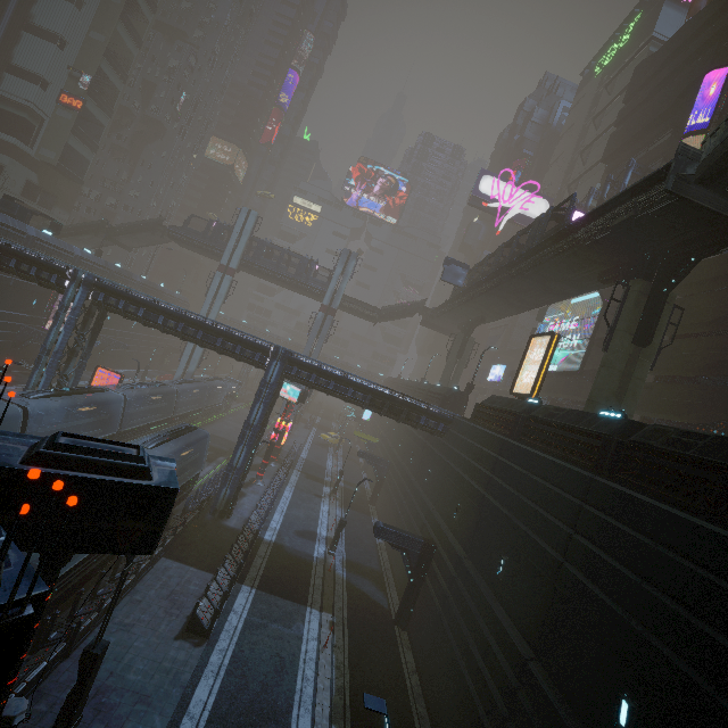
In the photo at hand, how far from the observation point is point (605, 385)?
669 inches

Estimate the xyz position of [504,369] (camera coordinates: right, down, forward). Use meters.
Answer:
(21.55, 0.79, 55.84)

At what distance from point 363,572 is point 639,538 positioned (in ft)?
63.0

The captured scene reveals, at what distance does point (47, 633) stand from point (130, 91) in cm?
8485

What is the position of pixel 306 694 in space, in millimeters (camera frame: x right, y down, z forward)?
(-2216, 12745, 14039)

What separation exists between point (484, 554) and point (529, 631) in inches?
163

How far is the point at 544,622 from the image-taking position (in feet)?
37.5

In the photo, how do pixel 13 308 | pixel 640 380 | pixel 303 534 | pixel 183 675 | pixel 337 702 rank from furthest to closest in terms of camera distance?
pixel 13 308 > pixel 303 534 > pixel 640 380 > pixel 337 702 > pixel 183 675

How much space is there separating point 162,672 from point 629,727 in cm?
1406

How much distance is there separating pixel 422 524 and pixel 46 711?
60.1 ft

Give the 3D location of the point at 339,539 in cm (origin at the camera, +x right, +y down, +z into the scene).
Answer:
(-186, 1337, 2769)

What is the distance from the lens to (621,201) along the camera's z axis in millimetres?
16625

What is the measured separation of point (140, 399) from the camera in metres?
29.0

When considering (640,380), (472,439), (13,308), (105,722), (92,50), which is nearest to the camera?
(105,722)

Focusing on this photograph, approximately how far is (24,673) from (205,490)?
1607cm

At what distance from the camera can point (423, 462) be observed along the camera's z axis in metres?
28.6

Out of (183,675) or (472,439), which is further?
(472,439)

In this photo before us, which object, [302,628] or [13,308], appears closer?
[302,628]

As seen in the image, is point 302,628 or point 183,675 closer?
point 183,675

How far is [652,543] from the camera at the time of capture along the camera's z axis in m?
8.91

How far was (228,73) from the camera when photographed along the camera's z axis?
254 feet

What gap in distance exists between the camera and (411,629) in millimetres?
19953

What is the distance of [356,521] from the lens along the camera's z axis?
106 ft
